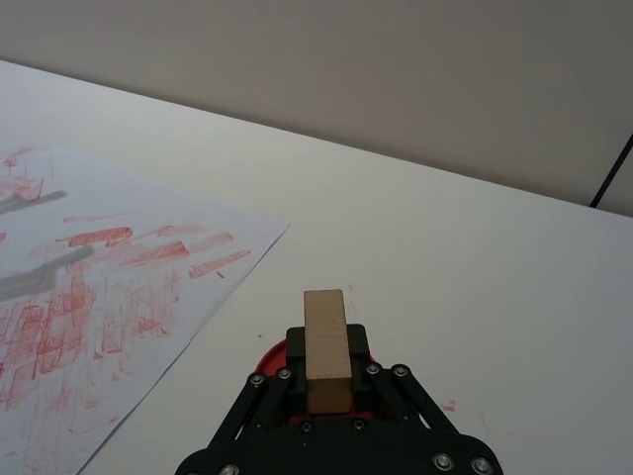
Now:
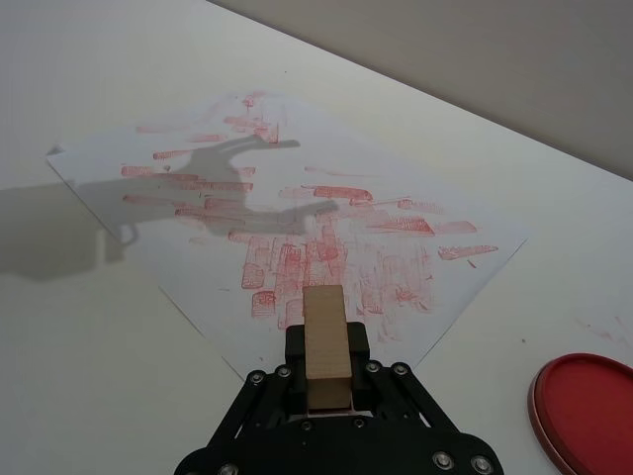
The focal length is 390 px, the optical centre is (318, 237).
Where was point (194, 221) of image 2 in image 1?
out of view
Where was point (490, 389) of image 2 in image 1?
[216, 394]
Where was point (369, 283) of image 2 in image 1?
[112, 323]
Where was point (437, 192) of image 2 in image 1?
[200, 211]
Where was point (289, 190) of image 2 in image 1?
[42, 247]
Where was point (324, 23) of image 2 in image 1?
[103, 60]
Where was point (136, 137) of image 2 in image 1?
out of view
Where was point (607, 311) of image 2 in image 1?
[343, 284]
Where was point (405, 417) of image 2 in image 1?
on the gripper
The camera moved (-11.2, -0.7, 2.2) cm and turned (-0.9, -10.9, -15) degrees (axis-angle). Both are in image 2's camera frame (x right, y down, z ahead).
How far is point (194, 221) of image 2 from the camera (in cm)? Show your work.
Same point in image 1: out of view, so can't triangulate
Depth by eye ≈ 24.9 cm
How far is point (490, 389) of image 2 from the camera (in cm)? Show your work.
Same point in image 1: (216, 394)
Lens distortion: small
Corrected for the turn = (216, 394) rotated by (0.9, 10.9, 15) degrees = (258, 360)
Parallax in x = 258 − 490 = -232 px
Pixels from centre = 258 − 318 = -60 px
Depth = (focal length × move right − pixels from centre × move ahead) / parallax = (390 × (-11.2) − (-60) × 2.2) / (-232) = (-4368 − (-132)) / (-232) = -4236 / (-232) = 18.3 cm
